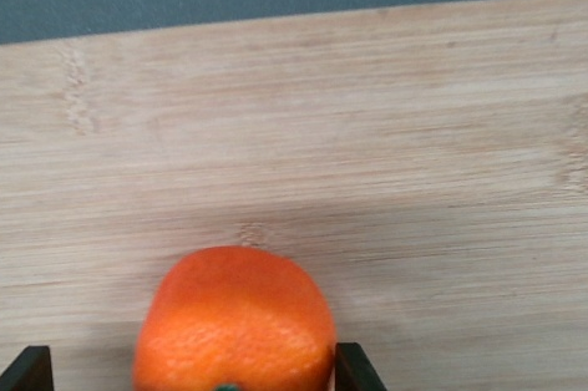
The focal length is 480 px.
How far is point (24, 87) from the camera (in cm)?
17.7
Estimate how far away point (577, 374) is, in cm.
19.4
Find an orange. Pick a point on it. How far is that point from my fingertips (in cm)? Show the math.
Where the fingertips would meet: pixel (195, 375), depth ≈ 16.4 cm
Orange: pixel (234, 356), depth ≈ 13.5 cm
Forward = object depth - fingertip depth = 13.5 - 16.4 = -2.9 cm
Right of the fingertips ≈ 1.3 cm
Down from the fingertips ≈ -1.7 cm
Straight-line distance = sqrt(forward^2 + right^2 + down^2) = sqrt((-2.9)^2 + 1.3^2 + (-1.7)^2) = 3.6 cm
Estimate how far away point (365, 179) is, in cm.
18.0
